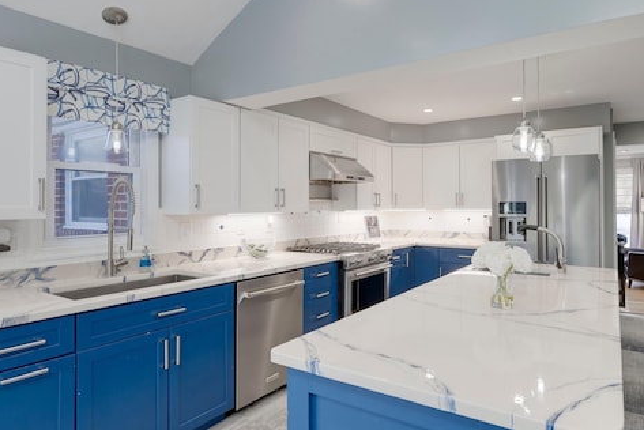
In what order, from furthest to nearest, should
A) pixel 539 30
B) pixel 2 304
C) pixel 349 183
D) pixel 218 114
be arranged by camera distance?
1. pixel 349 183
2. pixel 218 114
3. pixel 2 304
4. pixel 539 30

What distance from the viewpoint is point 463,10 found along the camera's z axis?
199 centimetres

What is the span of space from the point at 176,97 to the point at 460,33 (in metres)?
2.12

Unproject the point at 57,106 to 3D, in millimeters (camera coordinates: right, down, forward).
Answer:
(-1465, -612, 2493)

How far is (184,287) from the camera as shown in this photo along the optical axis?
253cm

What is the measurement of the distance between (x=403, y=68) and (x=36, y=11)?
6.77 ft

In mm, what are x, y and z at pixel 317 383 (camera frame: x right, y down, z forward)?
(-6, 509, 1310)

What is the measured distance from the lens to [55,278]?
2.61 metres

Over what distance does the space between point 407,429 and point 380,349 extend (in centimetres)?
26

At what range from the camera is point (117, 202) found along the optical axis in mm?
3039

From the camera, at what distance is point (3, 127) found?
7.11 feet

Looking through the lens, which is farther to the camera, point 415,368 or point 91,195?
point 91,195

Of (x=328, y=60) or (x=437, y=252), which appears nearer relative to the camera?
(x=328, y=60)

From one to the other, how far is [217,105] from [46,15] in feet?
3.45

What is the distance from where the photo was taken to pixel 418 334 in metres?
1.51

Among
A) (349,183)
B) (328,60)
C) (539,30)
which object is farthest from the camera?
(349,183)

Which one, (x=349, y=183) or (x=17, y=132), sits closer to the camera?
(x=17, y=132)

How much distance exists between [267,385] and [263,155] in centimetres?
174

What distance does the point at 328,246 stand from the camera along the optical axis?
416cm

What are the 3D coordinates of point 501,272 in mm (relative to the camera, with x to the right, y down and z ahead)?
(787, 251, 1777)

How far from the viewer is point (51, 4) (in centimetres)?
246

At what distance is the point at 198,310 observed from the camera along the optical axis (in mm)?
2616

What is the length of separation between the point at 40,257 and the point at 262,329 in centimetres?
138
